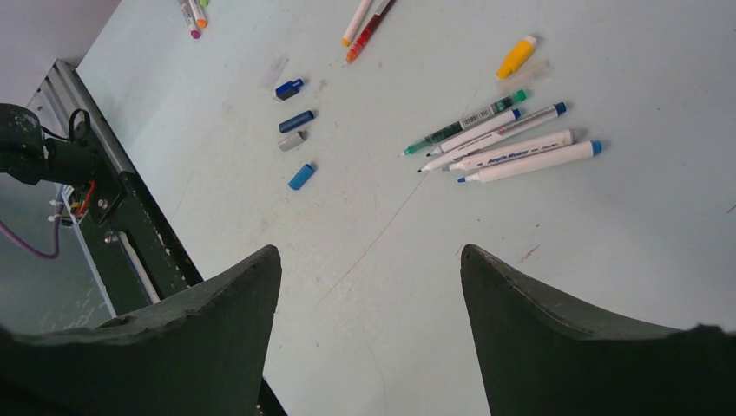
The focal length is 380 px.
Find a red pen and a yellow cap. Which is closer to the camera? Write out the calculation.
Red pen: pixel (374, 25), depth ≈ 40.2 cm
Yellow cap: pixel (522, 51), depth ≈ 32.1 cm
Compare the depths: 32.1 < 40.2
Answer: yellow cap
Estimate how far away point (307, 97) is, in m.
0.429
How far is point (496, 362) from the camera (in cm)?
10.7
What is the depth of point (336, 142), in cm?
40.0
